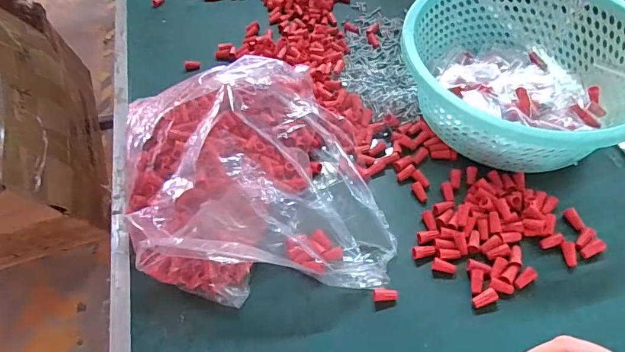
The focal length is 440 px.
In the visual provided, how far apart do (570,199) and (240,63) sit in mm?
398

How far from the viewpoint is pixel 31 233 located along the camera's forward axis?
48.86 inches

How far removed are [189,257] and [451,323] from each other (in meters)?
0.26

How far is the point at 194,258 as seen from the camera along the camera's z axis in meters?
0.44

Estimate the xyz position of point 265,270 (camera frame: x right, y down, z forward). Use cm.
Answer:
(-4.8, 9.7, 44.9)

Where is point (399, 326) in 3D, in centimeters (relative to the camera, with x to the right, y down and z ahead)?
(8.1, 14.0, 40.5)

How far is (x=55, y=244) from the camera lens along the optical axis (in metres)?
1.34

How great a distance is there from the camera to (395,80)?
1.932 feet

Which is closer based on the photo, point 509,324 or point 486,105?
point 509,324

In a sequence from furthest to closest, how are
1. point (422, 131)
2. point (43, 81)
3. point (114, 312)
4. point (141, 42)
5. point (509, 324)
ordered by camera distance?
point (43, 81) > point (141, 42) > point (422, 131) > point (114, 312) > point (509, 324)

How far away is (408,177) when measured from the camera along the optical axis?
50.1 centimetres

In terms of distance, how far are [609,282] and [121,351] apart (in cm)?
47.2

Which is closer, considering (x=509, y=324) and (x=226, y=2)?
(x=509, y=324)

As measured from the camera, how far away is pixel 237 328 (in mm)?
415

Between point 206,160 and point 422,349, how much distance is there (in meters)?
0.29

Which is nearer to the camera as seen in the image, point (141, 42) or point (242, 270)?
point (242, 270)

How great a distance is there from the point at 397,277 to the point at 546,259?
0.491ft

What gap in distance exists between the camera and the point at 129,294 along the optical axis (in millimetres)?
451

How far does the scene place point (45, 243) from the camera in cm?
132.9

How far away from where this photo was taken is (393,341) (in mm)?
397

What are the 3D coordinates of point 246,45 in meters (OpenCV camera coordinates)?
(-0.101, -0.201, 0.670)

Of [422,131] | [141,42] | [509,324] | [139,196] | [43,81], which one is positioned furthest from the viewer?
[43,81]

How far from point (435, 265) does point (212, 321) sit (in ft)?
0.73
